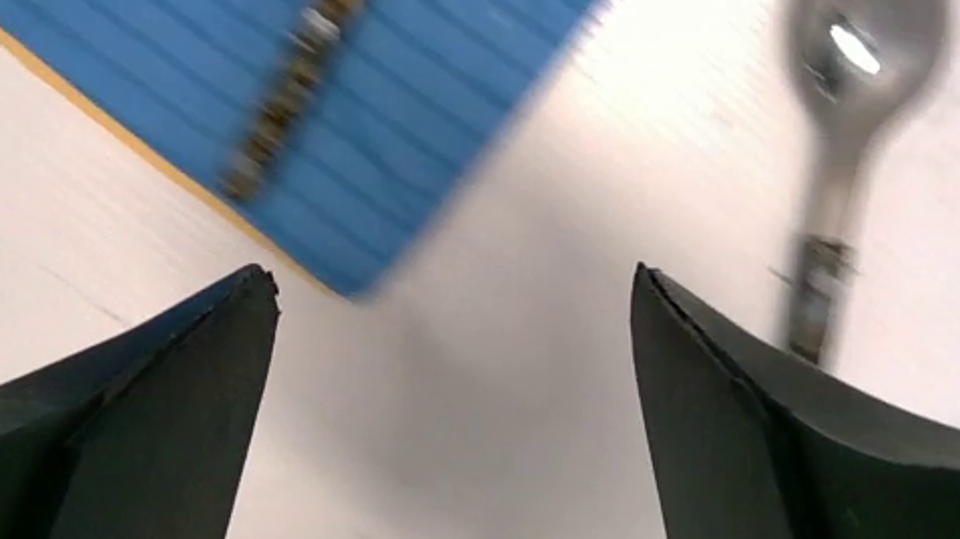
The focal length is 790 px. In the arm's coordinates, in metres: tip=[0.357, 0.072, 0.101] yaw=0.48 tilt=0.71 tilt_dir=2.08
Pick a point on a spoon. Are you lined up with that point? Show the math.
Spoon: at (856, 85)
Spot straight below the gripper: (470, 200)
Error right in the image ≈ 0.112 m
Error up in the image ≈ 0.037 m
Image right, in the arm's axes = (cos(yaw), sin(yaw)) = (cos(0.48), sin(0.48)) = (0.887, 0.462)
Image up, in the arm's axes = (-sin(yaw), cos(yaw)) = (-0.462, 0.887)
Move = error right × image right + error up × image up = 0.112 × (0.887, 0.462) + 0.037 × (-0.462, 0.887) = (0.082, 0.085) m
Goal = tip + move = (0.357, 0.072) + (0.082, 0.085) = (0.439, 0.157) m
Length of the move = √(0.082² + 0.085²) = 0.118 m
Lined up (within 0.02 m)? 0.118 ≥ 0.02, so no
